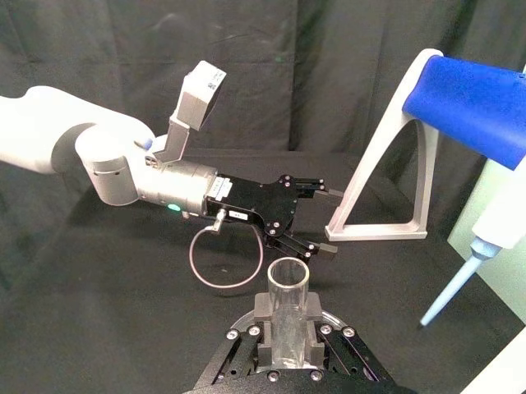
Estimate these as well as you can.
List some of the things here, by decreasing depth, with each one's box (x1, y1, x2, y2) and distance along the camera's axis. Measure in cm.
- white plastic stand: [325, 49, 443, 241]; 41.0 cm
- blue and white pipette: [420, 158, 526, 326]; 22.7 cm

